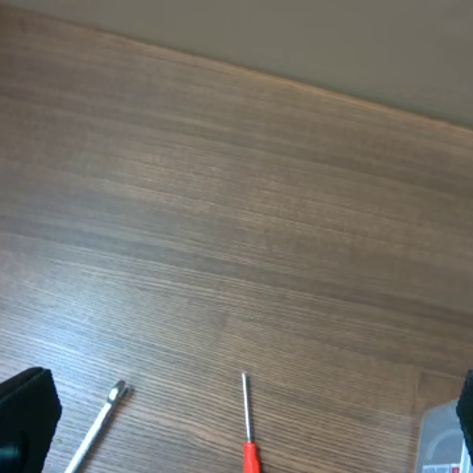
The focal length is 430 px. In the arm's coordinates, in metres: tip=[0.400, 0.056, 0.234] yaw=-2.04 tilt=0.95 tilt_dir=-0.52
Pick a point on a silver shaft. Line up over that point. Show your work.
Silver shaft: at (120, 389)
Spot straight below the gripper: (234, 440)
Error right in the image: about -0.088 m
Error up in the image: about 0.034 m
Image right, in the arm's axes = (cos(yaw), sin(yaw)) = (cos(-2.04), sin(-2.04)) = (-0.452, -0.892)
Image up, in the arm's axes = (-sin(yaw), cos(yaw)) = (0.892, -0.452)
Move = error right * image right + error up * image up = -0.088 * (-0.452, -0.892) + 0.034 * (0.892, -0.452) = (0.070, 0.063) m
New position = tip + move = (0.400, 0.056) + (0.070, 0.063) = (0.470, 0.119) m
Length of the move = sqrt(0.070^2 + 0.063^2) = 0.094 m
Lined up already (within 0.02 m)? 0.094 >= 0.02, so no
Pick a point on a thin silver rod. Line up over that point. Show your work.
Thin silver rod: at (248, 419)
Spot straight below the gripper: (234, 440)
Error right in the image: about 0.010 m
Error up in the image: about 0.015 m
Image right, in the arm's axes = (cos(yaw), sin(yaw)) = (cos(-2.04), sin(-2.04)) = (-0.452, -0.892)
Image up, in the arm's axes = (-sin(yaw), cos(yaw)) = (0.892, -0.452)
Move = error right * image right + error up * image up = 0.010 * (-0.452, -0.892) + 0.015 * (0.892, -0.452) = (0.009, -0.016) m
New position = tip + move = (0.400, 0.056) + (0.009, -0.016) = (0.409, 0.040) m
Length of the move = sqrt(0.009^2 + (-0.016)^2) = 0.018 m
Lined up already (within 0.02 m)? 0.018 < 0.02, so yes
